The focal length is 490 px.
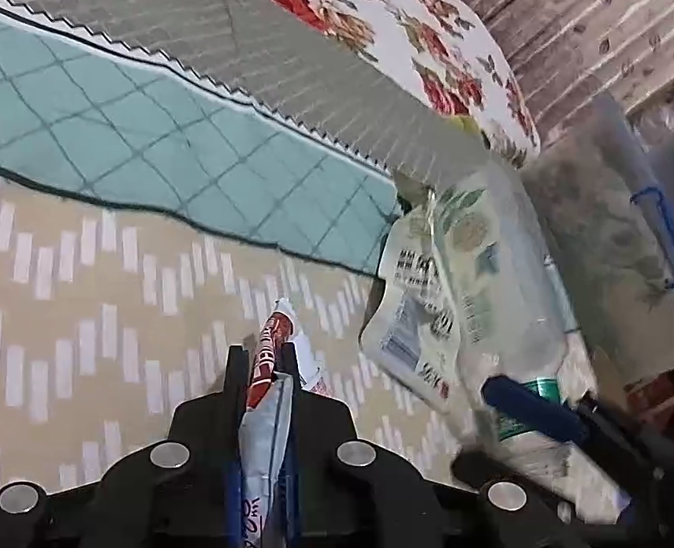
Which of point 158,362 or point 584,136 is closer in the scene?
point 158,362

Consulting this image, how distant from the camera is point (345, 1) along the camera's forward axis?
0.669m

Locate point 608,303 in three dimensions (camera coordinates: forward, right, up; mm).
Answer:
(684, 436, -50)

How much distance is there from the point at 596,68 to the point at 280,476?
1.441 m

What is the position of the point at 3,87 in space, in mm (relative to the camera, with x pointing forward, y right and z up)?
(129, -114, 65)

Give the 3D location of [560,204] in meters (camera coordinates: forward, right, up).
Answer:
(0.715, 0.362, 0.105)

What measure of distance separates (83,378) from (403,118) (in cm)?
36.6

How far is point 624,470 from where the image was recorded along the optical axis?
0.194m

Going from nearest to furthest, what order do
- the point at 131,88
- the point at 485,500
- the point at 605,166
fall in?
the point at 485,500
the point at 131,88
the point at 605,166

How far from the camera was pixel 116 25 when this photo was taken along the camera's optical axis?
0.189m

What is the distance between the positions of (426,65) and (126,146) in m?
0.729

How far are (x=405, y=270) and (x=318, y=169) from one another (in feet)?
0.237

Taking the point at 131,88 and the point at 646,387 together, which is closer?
the point at 131,88

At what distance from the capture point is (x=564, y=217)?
715 mm

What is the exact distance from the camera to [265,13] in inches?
12.57

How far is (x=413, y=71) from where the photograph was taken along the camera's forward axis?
0.701 meters

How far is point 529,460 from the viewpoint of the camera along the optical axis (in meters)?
0.236

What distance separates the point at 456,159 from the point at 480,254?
0.718ft

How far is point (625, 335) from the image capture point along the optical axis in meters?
0.674

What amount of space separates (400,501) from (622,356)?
30.53 inches

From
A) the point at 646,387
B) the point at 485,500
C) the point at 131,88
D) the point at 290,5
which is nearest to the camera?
the point at 485,500

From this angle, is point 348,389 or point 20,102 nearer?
point 20,102

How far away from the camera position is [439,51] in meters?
0.903
